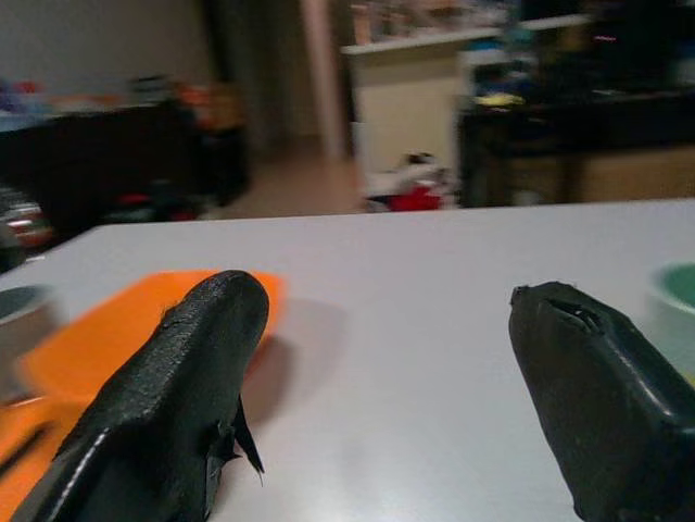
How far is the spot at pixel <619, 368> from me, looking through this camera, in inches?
2.6 in
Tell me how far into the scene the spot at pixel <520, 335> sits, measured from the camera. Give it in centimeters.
9.7 cm
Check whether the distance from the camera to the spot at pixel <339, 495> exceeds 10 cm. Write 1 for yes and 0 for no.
1
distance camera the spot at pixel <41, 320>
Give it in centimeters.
38.0 cm
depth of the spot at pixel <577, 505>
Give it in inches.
3.1 in
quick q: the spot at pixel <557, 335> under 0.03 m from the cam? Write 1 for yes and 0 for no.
0
